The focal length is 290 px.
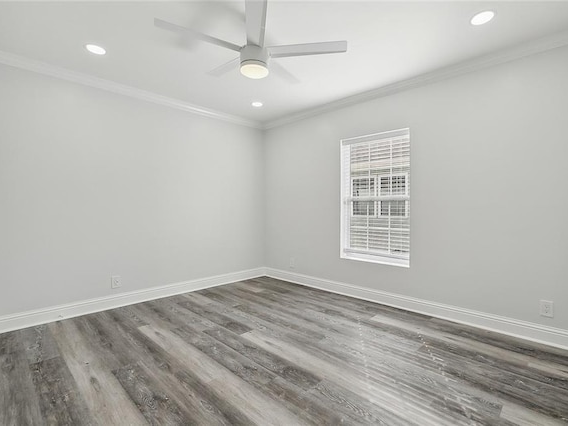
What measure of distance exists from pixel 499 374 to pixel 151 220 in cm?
390

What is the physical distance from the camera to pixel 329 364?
87.2 inches

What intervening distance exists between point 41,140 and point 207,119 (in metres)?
2.00

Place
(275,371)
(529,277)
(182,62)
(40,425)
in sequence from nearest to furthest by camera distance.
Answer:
(40,425)
(275,371)
(529,277)
(182,62)

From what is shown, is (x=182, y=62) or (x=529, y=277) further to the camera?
(x=182, y=62)

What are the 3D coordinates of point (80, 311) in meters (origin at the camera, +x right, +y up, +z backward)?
(-2.23, -1.08, -3.35)

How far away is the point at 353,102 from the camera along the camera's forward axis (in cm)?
389

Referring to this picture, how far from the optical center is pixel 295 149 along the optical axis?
4.68 m

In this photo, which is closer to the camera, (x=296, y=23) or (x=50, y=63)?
(x=296, y=23)

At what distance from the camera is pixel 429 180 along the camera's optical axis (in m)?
3.20

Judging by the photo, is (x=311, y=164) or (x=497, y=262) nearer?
(x=497, y=262)

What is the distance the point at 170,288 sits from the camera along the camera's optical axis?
160 inches

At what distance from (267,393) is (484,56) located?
3423 mm

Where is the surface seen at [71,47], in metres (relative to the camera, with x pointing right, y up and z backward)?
(-1.92, 1.50, -2.78)

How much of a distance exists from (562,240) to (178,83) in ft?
13.6

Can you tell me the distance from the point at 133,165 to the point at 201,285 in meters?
1.89

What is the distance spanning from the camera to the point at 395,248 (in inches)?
141

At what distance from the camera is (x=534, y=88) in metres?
2.50

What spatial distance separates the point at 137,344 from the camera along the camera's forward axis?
2605mm

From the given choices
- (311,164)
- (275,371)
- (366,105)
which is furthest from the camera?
(311,164)

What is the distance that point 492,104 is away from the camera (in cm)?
273

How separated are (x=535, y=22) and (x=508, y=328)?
2603 mm

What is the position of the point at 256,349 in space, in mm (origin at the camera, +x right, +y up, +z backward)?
(-224, -1143, -2483)
